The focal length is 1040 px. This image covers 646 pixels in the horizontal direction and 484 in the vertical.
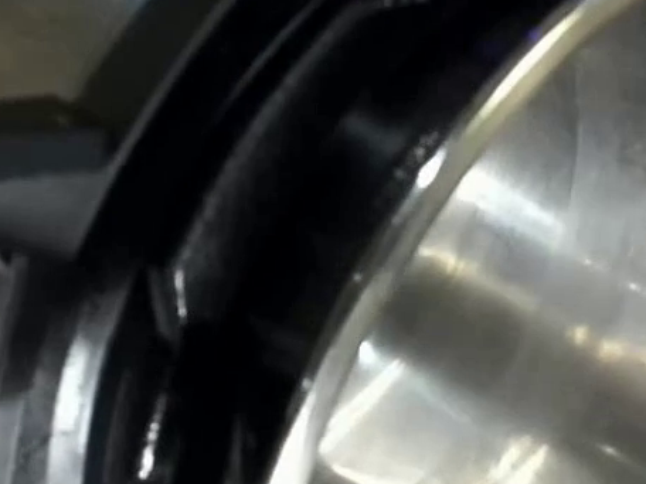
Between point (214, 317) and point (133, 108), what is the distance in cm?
3.1

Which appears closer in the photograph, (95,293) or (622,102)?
(95,293)

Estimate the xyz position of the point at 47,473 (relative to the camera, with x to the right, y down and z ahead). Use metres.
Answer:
(-0.039, 0.033, 0.147)

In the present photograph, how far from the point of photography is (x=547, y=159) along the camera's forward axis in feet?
1.012

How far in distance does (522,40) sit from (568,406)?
17.9cm

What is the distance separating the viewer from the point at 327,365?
0.142 m

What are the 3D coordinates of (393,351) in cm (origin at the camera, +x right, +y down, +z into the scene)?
(2.2, 3.5, 32.4)

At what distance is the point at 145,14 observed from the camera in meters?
0.151

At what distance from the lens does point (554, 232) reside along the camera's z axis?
1.024 ft

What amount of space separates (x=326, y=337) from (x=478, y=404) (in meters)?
0.184

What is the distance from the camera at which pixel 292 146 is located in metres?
0.150

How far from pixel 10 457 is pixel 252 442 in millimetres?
34

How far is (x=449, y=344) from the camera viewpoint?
12.69 inches

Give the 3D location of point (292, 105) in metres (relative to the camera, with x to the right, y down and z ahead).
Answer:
(-0.004, -0.019, 0.149)

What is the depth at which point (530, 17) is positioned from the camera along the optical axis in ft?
0.506

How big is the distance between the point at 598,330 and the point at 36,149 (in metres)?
0.211

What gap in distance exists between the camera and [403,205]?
0.144 metres

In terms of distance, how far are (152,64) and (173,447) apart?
0.054 m

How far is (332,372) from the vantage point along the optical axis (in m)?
0.143
